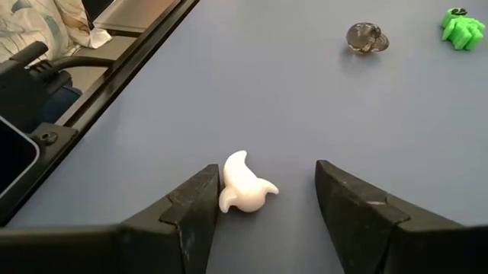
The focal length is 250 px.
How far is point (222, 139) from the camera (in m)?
0.128
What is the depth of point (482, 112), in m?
0.128
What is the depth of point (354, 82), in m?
0.148
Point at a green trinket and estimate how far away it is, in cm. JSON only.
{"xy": [461, 27], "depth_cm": 15.7}
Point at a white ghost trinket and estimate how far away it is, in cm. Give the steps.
Location: (245, 183)
Opposite edges: (223, 169), (258, 209)
Size in the image = sqrt((258 - 223)^2 + (209 - 169)^2) = 53 px
Actual size ≈ 2.3 cm
Depth = focal length * actual size / size in the image = 250 * 2.3 / 53 = 10.8 cm
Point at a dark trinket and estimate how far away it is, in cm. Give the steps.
Location: (366, 36)
Opposite edges: (346, 38), (387, 38)
Size in the image = 387 - 346 = 41 px
Actual size ≈ 2.5 cm
Depth = focal length * actual size / size in the image = 250 * 2.5 / 41 = 15.2 cm
